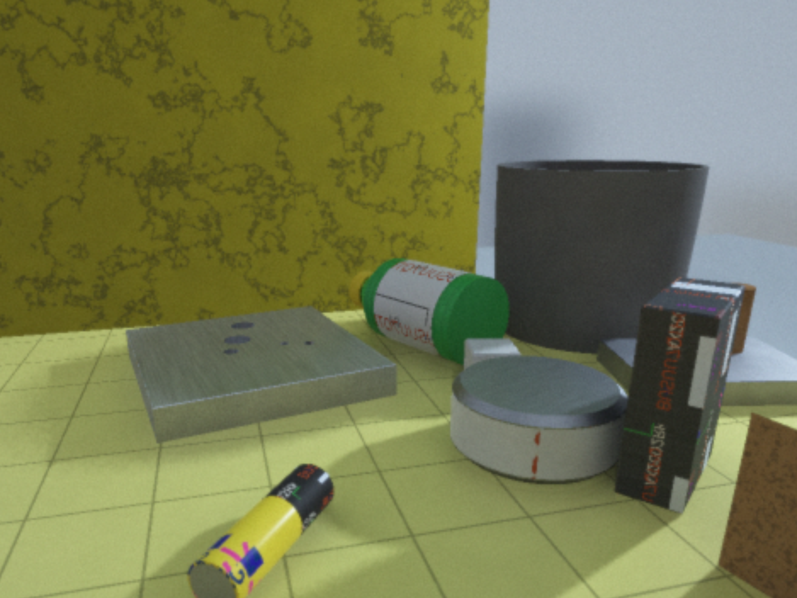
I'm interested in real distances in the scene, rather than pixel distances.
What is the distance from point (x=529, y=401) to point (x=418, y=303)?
14.9 cm

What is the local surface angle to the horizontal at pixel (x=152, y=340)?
0 deg

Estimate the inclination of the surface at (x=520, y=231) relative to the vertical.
2 deg

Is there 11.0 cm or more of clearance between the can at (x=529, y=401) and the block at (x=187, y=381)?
Nope

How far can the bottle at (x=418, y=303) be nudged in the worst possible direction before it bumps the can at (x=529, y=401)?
5.8 cm

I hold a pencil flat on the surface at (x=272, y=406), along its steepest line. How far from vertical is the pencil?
0 deg

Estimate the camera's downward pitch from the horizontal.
15 deg

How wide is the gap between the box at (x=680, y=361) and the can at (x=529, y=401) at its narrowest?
0.5 cm

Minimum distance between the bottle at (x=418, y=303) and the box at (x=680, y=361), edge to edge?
13.2 cm

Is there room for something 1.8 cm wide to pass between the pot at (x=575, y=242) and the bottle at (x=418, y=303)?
Yep

